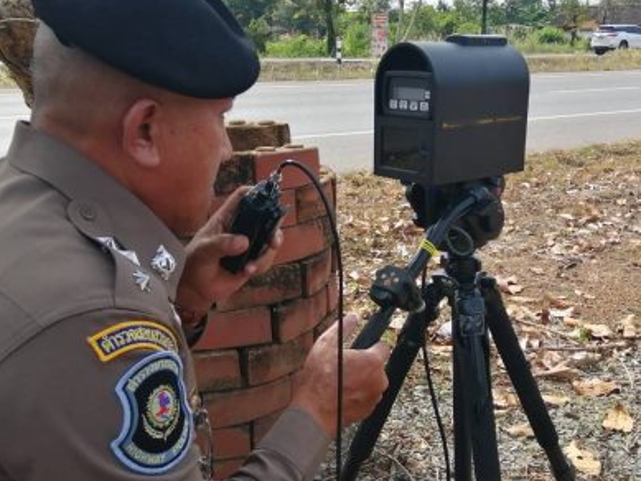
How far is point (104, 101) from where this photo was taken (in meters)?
1.11

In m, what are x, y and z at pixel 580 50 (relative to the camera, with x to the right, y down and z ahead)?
(12.83, -9.38, 38.06)

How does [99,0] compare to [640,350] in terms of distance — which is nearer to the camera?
[99,0]

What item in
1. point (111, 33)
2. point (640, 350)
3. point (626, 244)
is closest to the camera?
point (111, 33)

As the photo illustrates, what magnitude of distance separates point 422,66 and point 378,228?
385cm

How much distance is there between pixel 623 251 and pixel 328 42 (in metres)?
27.6

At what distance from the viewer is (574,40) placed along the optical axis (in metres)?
42.6

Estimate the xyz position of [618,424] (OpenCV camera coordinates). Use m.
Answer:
(1.16, 0.71, 2.96)

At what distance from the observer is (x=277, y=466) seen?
1.23 metres

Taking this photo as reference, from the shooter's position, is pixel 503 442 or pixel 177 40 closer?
pixel 177 40

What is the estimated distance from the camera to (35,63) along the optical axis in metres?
1.17

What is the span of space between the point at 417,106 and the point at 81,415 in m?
0.97

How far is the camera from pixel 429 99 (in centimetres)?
159

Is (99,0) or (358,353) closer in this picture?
(99,0)

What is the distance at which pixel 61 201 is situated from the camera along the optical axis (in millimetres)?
1136

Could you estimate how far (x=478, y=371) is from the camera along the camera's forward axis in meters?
1.67

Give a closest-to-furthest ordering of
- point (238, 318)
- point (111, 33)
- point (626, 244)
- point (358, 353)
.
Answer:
point (111, 33) < point (358, 353) < point (238, 318) < point (626, 244)

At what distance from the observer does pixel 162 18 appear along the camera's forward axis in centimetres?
108

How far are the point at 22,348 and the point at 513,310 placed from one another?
3436 millimetres

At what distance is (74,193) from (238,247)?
49 centimetres

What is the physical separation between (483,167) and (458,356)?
424mm

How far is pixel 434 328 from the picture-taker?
12.8 feet

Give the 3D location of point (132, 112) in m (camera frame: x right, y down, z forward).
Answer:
(-0.26, -0.18, 1.10)
